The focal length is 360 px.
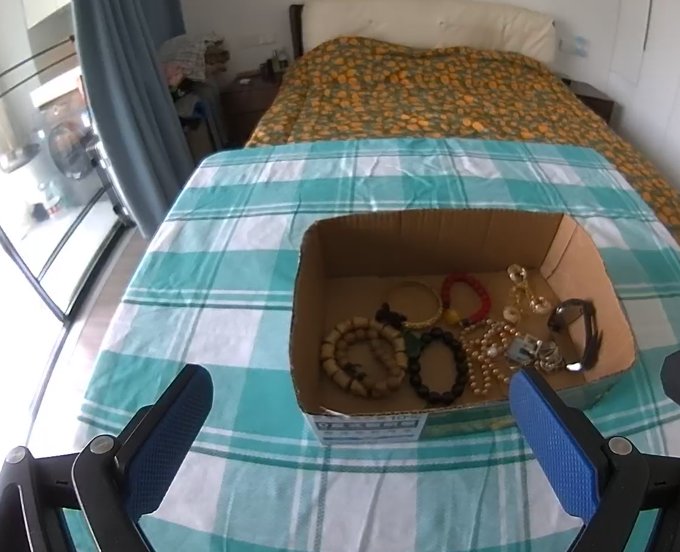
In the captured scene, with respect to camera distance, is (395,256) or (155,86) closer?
(395,256)

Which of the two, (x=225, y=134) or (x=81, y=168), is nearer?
(x=81, y=168)

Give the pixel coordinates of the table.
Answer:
(246,243)

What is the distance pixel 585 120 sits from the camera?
4.487 feet

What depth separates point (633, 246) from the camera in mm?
410

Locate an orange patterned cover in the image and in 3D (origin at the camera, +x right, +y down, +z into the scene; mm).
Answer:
(437,92), at (489, -938, 1604)

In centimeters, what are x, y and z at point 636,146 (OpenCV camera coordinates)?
(207.7, -90.4, 173.3)

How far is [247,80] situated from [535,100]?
5.949 ft

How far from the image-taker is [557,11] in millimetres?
1584

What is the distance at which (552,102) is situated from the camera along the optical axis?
1519 millimetres

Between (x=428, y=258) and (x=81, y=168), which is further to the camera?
(x=81, y=168)

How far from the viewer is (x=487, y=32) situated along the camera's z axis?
5.552 ft

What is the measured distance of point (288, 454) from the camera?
11.25 inches

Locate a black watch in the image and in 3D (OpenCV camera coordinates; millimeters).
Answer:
(578,329), at (253, 59, 316)

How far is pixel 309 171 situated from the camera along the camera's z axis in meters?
0.603

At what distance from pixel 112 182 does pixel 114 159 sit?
0.702 feet

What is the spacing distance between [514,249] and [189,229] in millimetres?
460

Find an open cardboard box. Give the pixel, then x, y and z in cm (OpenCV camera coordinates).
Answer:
(454,232), at (12.0, -4.6, 36.1)

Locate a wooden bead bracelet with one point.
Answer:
(362, 358)

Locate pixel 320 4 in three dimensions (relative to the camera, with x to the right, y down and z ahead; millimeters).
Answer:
(-146, -1647, 1708)

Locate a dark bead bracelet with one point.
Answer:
(440, 367)

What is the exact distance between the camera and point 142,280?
449 mm

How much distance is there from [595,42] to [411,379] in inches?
113.66
